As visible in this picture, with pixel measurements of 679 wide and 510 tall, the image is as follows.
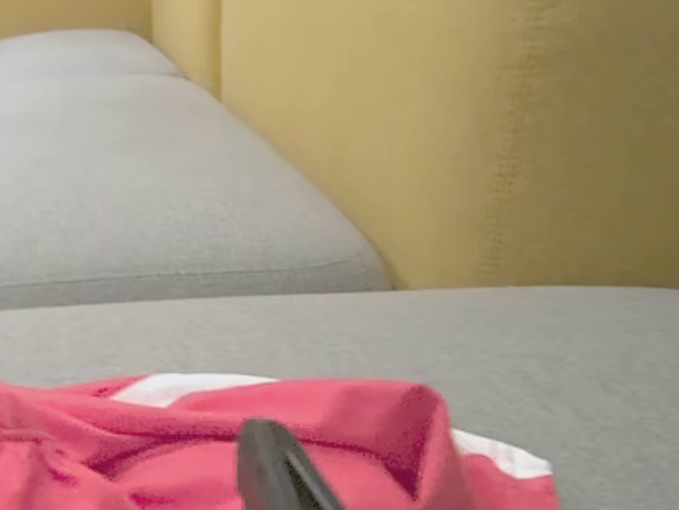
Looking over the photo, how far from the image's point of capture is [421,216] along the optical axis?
2.384ft

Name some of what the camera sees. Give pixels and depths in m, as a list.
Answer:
- yellow backrest [569, 23]: 0.624 m

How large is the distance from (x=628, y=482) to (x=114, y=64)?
1574 millimetres

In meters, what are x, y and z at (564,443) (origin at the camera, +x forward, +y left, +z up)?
(0.349, -0.084, -0.074)

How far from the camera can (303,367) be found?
38.7 centimetres

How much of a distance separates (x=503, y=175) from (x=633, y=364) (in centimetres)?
25.5

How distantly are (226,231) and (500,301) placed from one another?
259 mm

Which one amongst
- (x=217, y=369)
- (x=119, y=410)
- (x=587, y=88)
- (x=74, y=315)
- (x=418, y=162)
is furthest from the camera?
(x=418, y=162)

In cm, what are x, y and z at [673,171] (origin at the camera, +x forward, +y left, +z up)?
(66.6, -21.6, 5.1)

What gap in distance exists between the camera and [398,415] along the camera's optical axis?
25.5 cm

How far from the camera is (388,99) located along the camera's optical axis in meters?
0.799

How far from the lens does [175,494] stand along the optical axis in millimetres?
224

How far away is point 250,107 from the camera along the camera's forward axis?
1.363 m

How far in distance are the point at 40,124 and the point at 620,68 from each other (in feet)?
2.248

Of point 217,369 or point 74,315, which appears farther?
point 74,315

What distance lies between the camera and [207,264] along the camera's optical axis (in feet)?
2.149

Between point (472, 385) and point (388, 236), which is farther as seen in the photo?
point (388, 236)

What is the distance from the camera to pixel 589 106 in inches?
25.21
